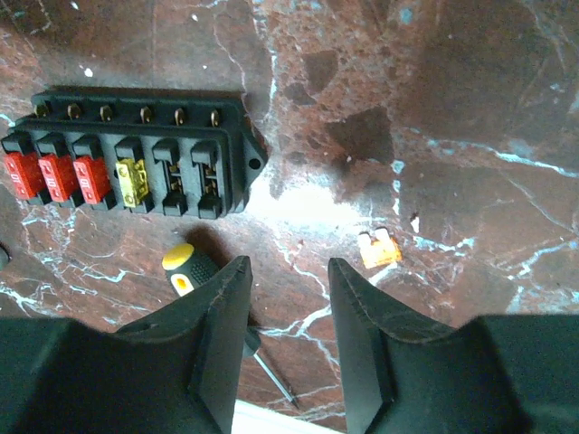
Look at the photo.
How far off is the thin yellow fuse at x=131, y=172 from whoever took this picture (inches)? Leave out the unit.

5.3

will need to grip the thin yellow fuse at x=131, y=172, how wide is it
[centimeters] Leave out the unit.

1.0

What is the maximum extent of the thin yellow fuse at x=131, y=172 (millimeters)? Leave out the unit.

18

